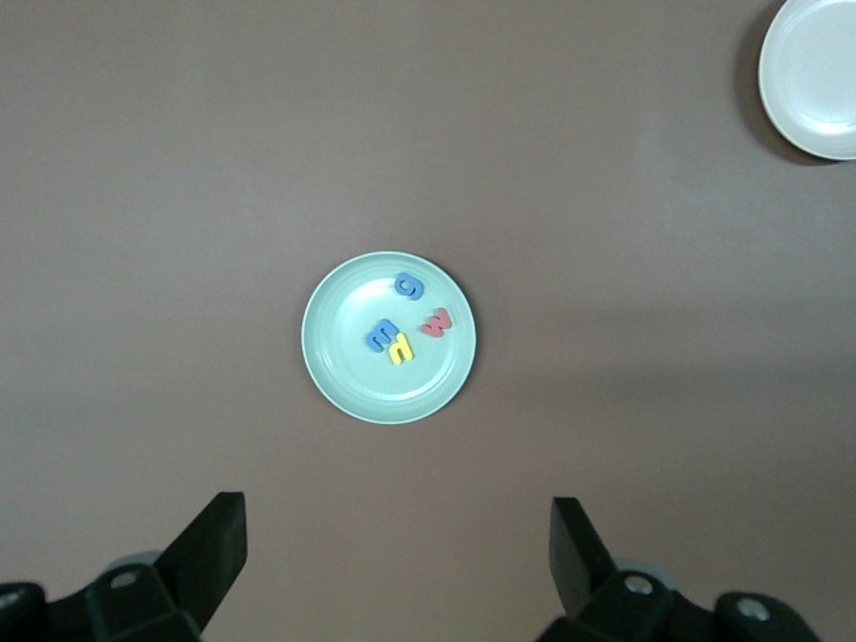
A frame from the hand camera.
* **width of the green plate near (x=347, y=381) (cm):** 20
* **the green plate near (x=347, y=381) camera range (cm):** 62
